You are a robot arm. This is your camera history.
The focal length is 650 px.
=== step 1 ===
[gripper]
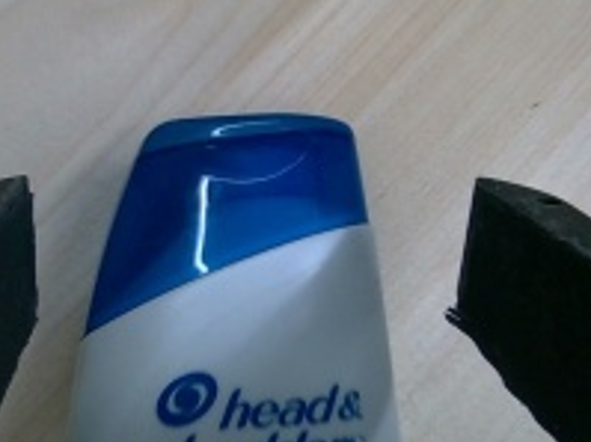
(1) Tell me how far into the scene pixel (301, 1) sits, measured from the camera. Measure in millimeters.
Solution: 156 mm
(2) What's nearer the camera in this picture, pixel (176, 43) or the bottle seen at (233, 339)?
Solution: the bottle seen at (233, 339)
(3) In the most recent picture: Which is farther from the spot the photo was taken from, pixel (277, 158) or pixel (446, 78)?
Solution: pixel (446, 78)
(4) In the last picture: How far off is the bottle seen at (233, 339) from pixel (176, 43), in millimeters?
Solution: 77 mm
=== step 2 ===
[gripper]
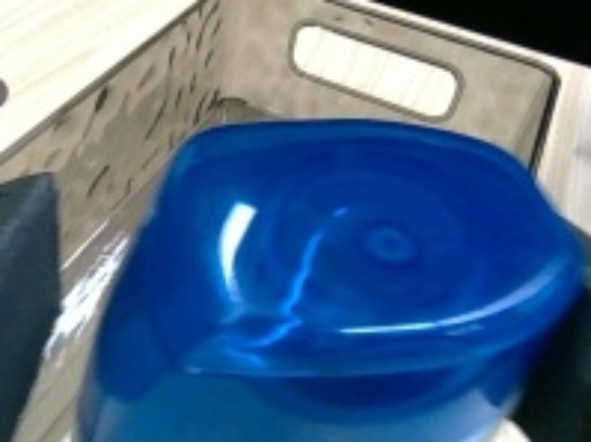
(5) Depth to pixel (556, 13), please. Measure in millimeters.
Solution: 953 mm
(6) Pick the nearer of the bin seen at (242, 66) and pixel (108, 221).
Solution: pixel (108, 221)
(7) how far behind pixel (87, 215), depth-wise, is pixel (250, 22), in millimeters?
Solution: 62 mm
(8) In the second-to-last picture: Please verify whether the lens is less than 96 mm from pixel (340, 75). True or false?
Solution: false
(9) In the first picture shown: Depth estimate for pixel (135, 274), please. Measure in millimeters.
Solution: 104 mm
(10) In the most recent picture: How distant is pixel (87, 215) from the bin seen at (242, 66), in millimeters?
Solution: 129 mm
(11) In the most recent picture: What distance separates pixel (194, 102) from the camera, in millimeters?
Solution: 325 mm
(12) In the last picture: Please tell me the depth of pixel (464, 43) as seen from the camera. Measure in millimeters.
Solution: 300 mm
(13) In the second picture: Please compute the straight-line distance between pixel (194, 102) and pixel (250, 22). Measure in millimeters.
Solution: 51 mm
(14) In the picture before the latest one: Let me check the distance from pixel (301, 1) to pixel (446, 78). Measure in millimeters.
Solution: 40 mm
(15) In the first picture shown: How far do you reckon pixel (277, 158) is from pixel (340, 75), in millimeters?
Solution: 52 mm
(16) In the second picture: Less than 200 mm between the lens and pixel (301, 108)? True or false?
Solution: false
